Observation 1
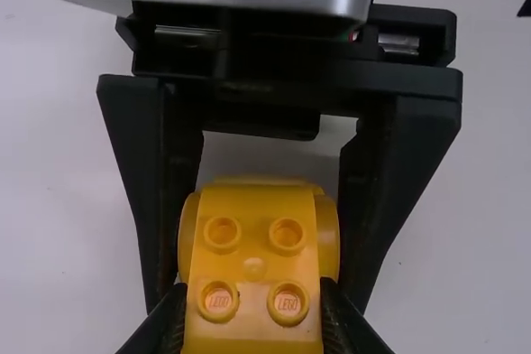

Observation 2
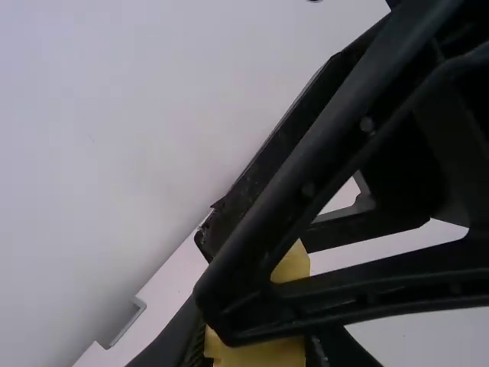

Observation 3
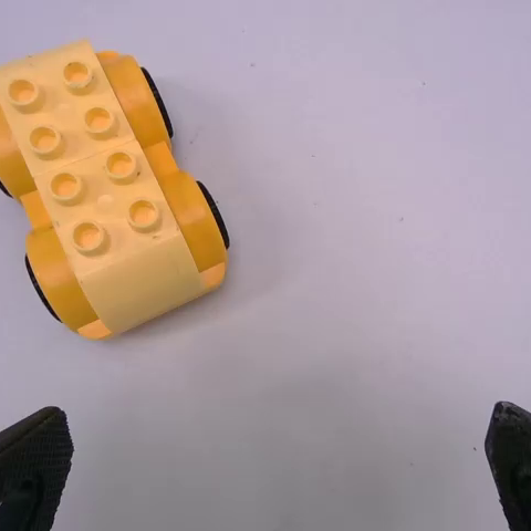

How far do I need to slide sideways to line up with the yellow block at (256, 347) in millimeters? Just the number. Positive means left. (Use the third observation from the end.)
-1
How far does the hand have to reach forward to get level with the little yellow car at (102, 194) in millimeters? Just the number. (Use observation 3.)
51
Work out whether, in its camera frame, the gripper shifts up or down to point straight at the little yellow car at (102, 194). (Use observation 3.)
up
